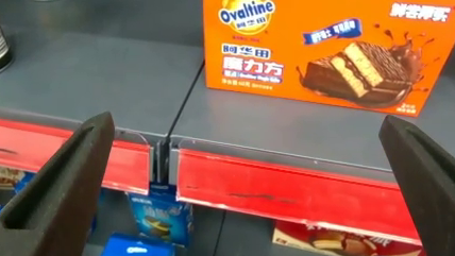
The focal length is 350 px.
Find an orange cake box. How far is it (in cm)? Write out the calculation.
Location: (331, 33)
Endpoints: (204, 22), (453, 45)
Size in the image = √((453 − 204)² + (45 − 22)²) = 250 px
Physical size ≈ 16.6 cm
Depth = focal length × physical size / size in the image = 350 × 16.6 / 250 = 23.2 cm
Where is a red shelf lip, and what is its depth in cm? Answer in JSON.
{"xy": [265, 189], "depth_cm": 24.1}
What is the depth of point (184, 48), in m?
0.34
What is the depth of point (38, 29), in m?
0.37
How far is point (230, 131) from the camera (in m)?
0.25
